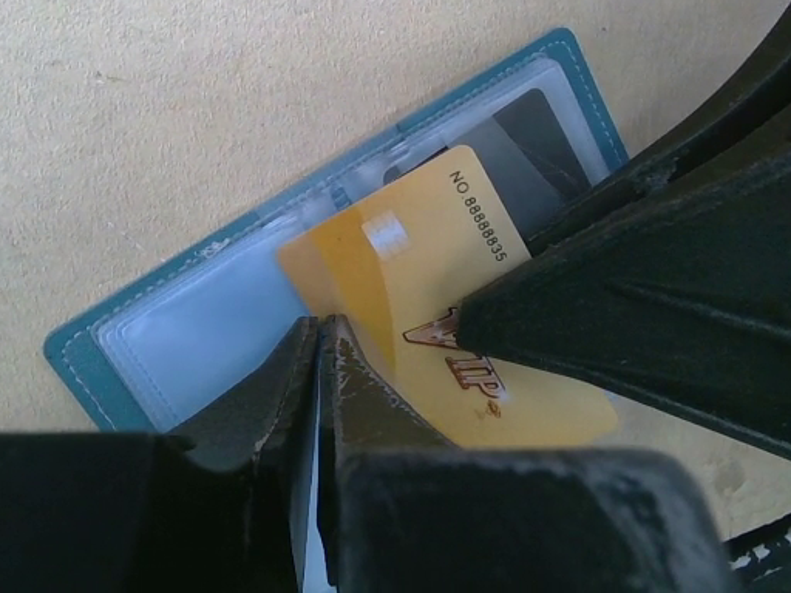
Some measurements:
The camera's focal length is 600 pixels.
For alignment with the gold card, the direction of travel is right.
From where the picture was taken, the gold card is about 15 centimeters away.
